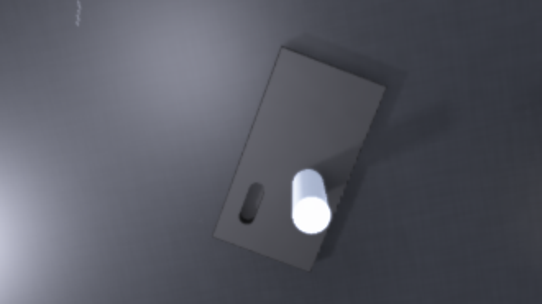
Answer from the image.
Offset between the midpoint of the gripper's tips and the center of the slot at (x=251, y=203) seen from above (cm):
1.0 cm
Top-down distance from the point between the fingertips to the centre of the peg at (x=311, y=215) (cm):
2.0 cm
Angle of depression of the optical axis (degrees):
80°
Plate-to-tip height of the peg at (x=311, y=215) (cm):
4.1 cm
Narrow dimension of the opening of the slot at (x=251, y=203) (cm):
0.5 cm
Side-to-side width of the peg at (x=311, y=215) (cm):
1.0 cm
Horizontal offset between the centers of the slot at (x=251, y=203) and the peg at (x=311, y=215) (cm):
2.1 cm
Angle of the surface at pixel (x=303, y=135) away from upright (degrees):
90°
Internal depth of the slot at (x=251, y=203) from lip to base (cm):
0.7 cm
